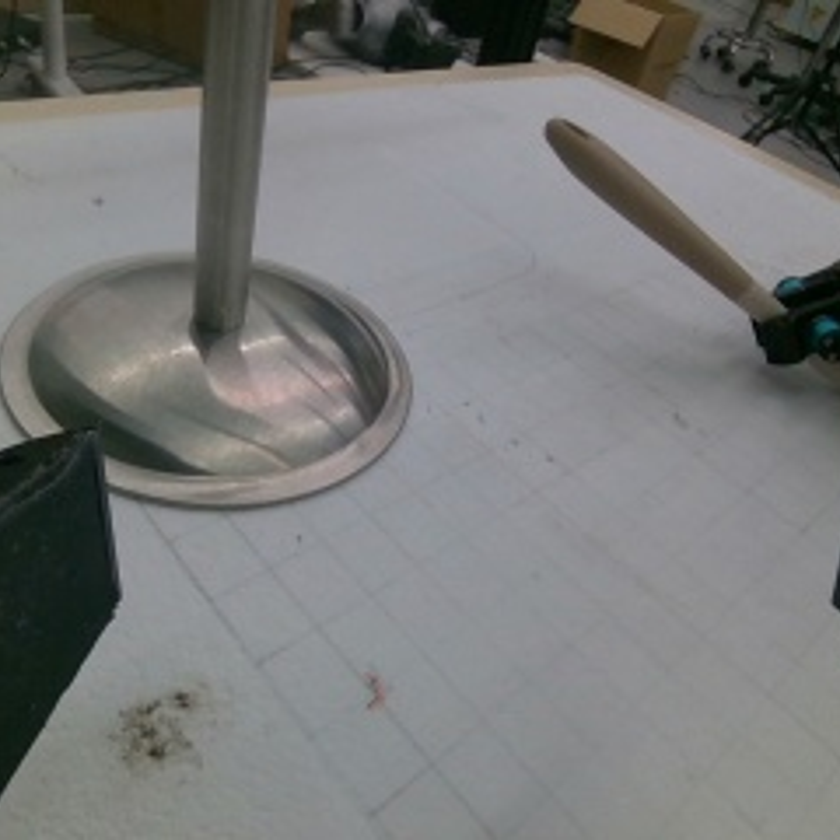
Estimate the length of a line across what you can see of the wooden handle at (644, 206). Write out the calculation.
Real size ≈ 13.6 cm
Edge pixels: (547, 123), (771, 315)
Size in pixels = √((771 − 547)² + (315 − 123)²) = 295 px
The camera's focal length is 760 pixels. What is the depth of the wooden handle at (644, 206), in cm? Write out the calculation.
Depth = focal length × real size / size in pixels = 760 × 13.6 / 295 = 35.0 cm
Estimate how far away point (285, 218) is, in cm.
38.5
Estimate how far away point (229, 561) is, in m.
0.224
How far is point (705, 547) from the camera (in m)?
0.271
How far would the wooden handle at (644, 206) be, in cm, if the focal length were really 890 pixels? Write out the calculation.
Depth = focal length × real size / size in pixels = 890 × 13.6 / 295 = 41.0 cm
